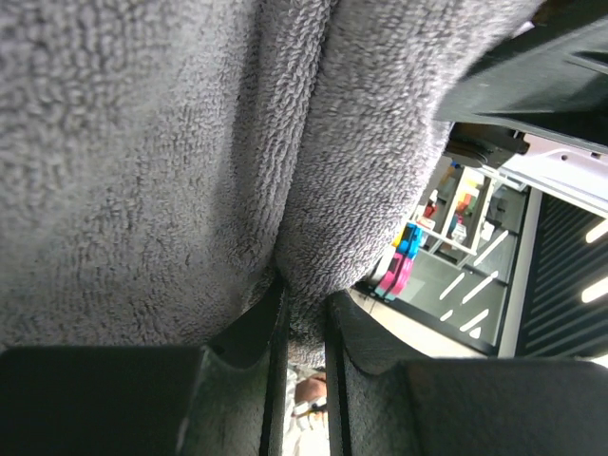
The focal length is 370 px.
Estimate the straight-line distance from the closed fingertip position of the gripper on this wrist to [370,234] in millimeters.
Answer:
44

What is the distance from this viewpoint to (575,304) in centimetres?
325.7

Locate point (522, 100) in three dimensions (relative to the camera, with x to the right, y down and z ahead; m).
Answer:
(0.059, -0.036, 0.102)

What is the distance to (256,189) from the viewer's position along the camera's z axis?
4.18 inches

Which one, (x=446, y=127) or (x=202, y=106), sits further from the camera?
(x=446, y=127)

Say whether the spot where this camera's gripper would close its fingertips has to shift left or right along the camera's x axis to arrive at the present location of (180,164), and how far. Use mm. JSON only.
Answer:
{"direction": "left", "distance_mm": 27}

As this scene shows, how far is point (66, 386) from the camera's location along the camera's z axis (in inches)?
1.23

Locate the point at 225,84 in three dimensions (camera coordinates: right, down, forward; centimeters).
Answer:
(-1.9, -3.3, 8.2)

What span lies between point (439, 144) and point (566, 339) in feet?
12.814

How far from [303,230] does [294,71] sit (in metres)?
0.047

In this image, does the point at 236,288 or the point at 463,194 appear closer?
the point at 236,288

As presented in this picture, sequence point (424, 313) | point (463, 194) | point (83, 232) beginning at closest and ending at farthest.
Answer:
point (83, 232) → point (424, 313) → point (463, 194)

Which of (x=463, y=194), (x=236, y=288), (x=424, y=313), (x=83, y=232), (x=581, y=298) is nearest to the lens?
(x=83, y=232)

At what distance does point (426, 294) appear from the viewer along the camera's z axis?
439.7 cm

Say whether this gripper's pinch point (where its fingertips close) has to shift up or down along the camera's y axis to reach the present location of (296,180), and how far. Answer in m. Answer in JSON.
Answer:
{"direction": "up", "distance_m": 0.035}

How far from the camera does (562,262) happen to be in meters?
3.578

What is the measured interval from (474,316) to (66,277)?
15.125 ft

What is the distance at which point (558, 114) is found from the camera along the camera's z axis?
4.47 inches

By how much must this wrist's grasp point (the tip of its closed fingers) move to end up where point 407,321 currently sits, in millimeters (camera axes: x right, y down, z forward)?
(1111, 1025, 4107)

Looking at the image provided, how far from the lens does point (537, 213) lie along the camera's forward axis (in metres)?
4.198

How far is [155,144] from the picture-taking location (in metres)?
0.070

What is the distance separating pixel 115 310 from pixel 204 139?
43mm

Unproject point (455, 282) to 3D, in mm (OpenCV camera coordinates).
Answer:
(1705, 611, 4347)

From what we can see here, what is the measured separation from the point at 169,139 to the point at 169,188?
0.037 ft

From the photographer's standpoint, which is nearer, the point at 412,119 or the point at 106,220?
the point at 106,220

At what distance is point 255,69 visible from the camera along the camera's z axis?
88 millimetres

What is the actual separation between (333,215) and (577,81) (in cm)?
7.6
